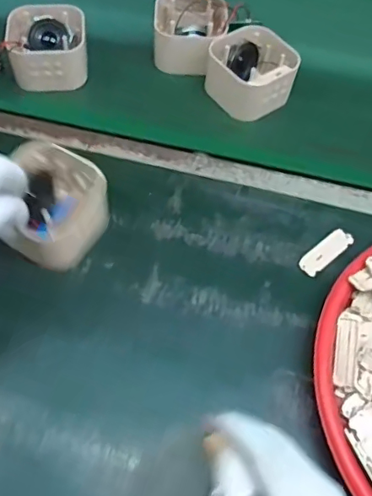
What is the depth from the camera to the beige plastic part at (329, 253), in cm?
49.9
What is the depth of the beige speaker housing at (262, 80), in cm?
61.0
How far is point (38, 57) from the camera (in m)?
0.593
